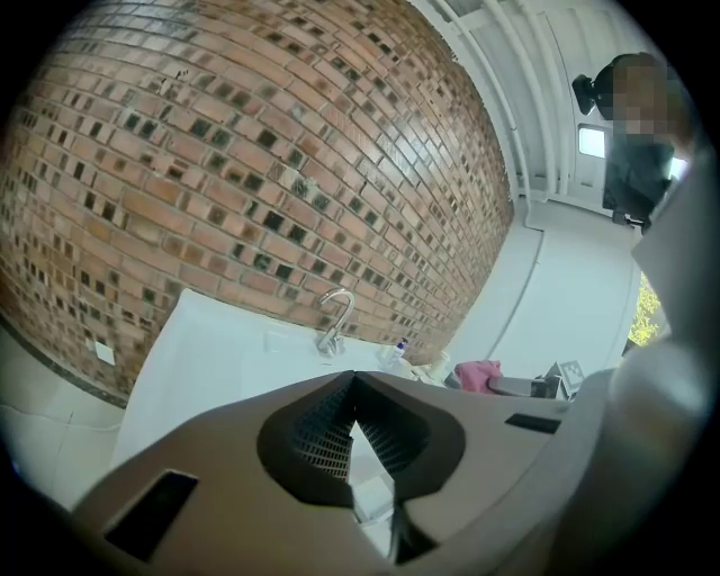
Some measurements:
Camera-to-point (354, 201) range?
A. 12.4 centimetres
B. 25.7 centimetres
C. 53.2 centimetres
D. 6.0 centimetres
C
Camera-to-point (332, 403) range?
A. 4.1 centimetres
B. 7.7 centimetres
B
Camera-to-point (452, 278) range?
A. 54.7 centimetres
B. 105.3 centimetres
B
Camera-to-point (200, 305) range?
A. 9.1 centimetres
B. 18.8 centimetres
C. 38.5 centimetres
C
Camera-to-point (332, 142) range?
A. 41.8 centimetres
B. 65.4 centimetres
A
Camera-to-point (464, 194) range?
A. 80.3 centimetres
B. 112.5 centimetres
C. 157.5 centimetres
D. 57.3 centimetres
A
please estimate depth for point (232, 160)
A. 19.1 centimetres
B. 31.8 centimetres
B
